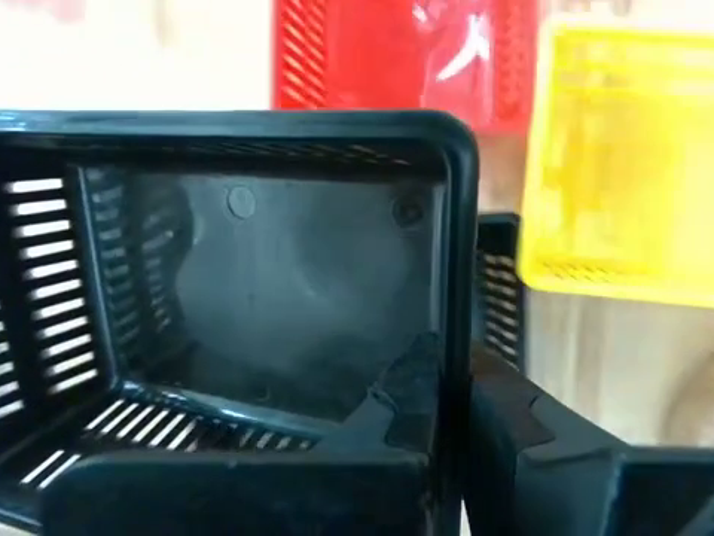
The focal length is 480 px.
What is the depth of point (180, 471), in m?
0.033
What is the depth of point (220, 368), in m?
0.170
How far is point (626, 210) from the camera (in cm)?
27.6
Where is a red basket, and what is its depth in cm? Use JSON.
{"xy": [438, 54], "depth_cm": 27.0}
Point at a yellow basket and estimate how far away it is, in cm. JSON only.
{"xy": [699, 201], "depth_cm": 27.5}
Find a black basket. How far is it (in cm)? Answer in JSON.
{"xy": [197, 282], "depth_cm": 16.5}
